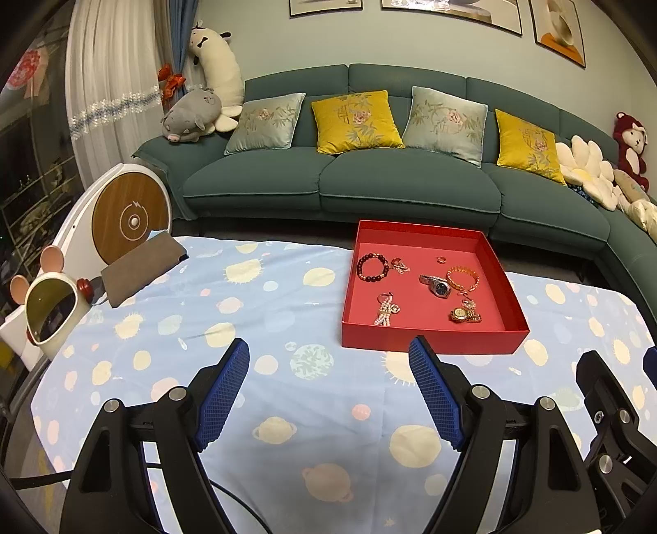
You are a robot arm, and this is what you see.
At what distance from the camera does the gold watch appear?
12.3 in

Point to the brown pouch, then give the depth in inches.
(x=141, y=267), 17.1 in

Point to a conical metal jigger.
conical metal jigger not visible

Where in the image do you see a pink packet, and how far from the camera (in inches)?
pink packet not found

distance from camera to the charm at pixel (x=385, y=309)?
13.1 in

